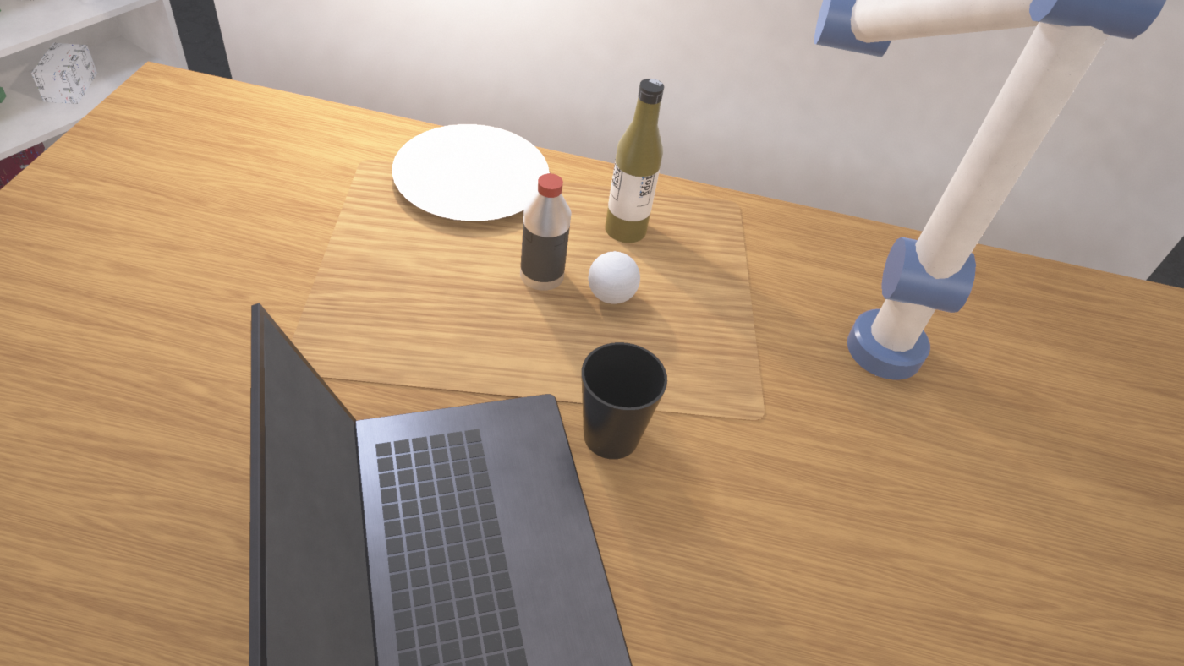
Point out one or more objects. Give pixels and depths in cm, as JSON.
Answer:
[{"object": "plate", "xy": [468, 171], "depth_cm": 122.4}]

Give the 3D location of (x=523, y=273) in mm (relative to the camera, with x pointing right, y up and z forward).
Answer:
(-88, 77, 1078)

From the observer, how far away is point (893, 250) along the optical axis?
39.03 inches

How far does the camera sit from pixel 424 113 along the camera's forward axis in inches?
61.81

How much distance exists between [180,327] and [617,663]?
0.635 metres

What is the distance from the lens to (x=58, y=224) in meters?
1.071

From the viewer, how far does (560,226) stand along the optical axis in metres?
1.009

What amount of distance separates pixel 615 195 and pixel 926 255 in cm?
40.3

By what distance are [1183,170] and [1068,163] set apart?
0.170m

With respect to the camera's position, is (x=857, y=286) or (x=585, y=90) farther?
(x=585, y=90)

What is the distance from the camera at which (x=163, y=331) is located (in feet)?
3.195

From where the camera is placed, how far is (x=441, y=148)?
1248mm

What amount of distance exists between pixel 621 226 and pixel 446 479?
451 millimetres

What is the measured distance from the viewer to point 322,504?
73.2cm

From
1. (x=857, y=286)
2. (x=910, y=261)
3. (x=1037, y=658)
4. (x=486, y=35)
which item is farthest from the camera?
(x=486, y=35)

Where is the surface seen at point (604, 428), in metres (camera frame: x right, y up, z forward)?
(0.013, -0.100, 0.871)

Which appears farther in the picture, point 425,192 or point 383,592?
point 425,192

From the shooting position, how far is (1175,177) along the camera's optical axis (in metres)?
1.351
